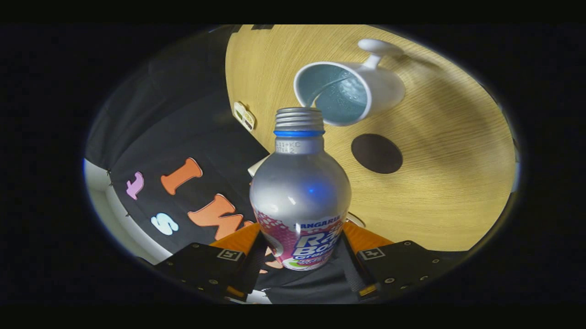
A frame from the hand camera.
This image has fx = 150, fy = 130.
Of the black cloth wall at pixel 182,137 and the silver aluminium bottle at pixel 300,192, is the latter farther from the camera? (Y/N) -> N.
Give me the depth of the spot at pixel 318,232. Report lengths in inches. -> 3.3 in.
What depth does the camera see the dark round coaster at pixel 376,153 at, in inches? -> 7.8 in.
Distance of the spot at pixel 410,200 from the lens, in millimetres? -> 200 mm.
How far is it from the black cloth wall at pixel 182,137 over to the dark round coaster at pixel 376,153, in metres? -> 0.724 m.
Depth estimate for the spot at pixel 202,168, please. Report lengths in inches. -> 21.9 in.
